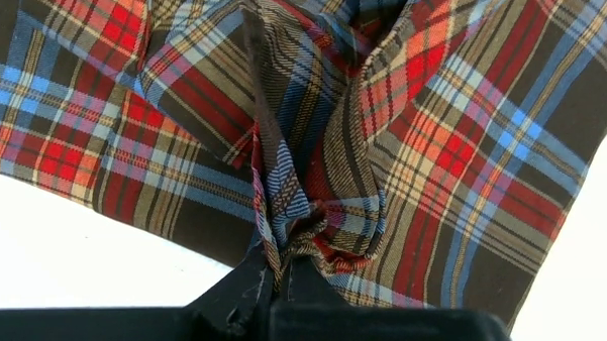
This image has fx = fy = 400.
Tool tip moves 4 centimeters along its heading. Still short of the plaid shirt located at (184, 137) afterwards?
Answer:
Yes
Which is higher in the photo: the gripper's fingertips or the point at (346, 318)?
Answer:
The gripper's fingertips
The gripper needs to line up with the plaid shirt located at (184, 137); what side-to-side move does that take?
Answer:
Left: 5.7 centimeters
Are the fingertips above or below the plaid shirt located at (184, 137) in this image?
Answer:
Below
